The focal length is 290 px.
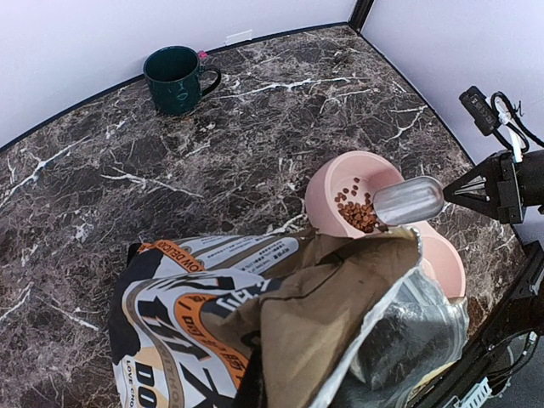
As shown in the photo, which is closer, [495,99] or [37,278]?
[495,99]

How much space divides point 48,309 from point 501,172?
58.3cm

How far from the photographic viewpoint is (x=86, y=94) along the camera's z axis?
0.469 meters

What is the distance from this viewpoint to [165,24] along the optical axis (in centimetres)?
44.4

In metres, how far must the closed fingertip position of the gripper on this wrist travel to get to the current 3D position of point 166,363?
0.083

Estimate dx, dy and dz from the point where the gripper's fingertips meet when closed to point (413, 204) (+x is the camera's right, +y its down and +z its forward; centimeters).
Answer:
(18.7, -5.5, 24.8)

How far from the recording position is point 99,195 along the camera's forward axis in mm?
393

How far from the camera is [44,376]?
0.923 ft

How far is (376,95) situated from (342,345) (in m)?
0.575

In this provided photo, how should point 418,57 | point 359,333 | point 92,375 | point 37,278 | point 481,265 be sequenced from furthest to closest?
point 418,57
point 481,265
point 37,278
point 92,375
point 359,333

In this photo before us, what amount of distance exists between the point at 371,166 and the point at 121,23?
0.482 metres

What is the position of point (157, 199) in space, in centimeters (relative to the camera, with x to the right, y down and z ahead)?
(-15.4, -0.8, 40.2)

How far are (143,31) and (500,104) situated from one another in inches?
21.61

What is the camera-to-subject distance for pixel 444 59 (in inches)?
20.28

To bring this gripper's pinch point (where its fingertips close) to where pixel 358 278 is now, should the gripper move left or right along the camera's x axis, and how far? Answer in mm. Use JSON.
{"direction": "right", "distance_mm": 30}

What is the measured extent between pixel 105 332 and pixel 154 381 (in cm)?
24.1

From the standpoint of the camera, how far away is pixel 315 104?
50.4 centimetres

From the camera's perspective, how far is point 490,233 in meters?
0.452

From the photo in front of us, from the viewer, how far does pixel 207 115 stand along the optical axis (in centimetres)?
46.7

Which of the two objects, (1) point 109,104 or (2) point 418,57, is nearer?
(1) point 109,104

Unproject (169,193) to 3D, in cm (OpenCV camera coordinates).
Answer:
(-13.8, -1.7, 40.8)

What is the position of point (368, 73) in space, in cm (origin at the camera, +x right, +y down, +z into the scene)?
(22.4, -28.4, 56.1)

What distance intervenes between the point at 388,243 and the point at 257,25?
1.994 feet

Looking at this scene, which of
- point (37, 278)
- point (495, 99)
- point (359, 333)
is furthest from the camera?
point (37, 278)

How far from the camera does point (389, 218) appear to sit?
1.215 feet

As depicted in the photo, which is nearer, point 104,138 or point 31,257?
point 31,257

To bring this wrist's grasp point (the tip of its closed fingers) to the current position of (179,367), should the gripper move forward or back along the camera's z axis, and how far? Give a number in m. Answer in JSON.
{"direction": "forward", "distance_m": 0.044}
